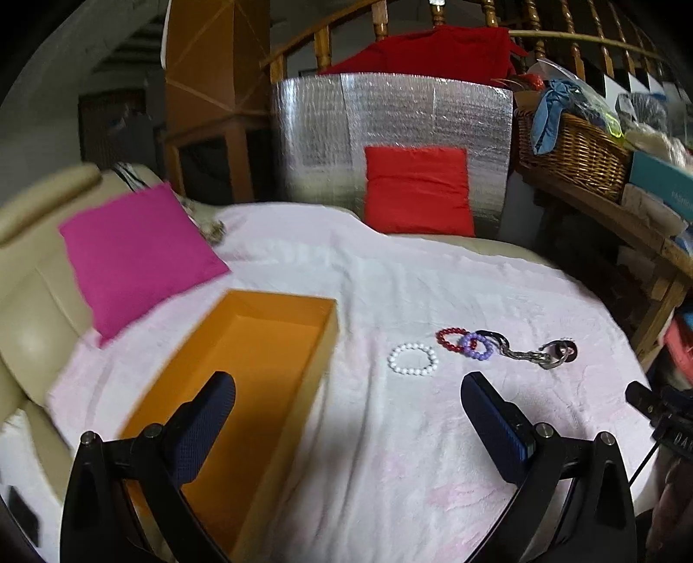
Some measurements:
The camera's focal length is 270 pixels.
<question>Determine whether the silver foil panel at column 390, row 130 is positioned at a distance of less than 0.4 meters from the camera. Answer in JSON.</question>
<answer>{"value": false}</answer>
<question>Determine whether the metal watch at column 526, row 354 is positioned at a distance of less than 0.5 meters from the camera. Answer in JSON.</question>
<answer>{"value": true}</answer>
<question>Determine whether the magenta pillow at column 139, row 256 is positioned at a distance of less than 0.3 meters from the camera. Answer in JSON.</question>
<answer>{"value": false}</answer>
